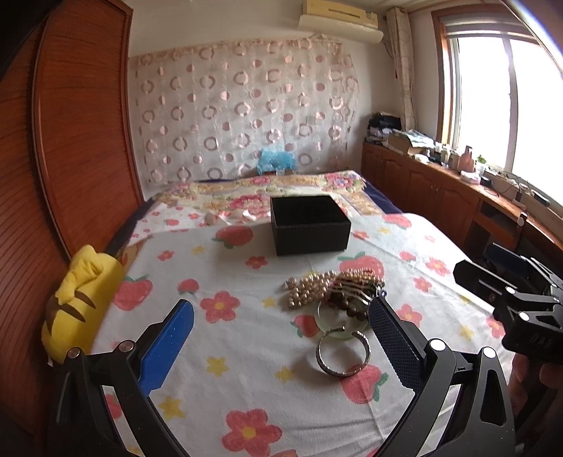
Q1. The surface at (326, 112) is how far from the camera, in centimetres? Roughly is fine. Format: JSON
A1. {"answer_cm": 187}

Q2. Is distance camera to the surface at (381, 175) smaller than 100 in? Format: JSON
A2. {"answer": true}

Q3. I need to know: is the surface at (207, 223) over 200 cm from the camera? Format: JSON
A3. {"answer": false}

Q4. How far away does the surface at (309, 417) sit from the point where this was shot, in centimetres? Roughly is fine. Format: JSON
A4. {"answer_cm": 15}

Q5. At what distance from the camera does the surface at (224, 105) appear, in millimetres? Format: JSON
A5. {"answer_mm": 1713}

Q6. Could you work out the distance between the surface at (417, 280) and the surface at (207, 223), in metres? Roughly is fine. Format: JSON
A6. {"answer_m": 0.93}

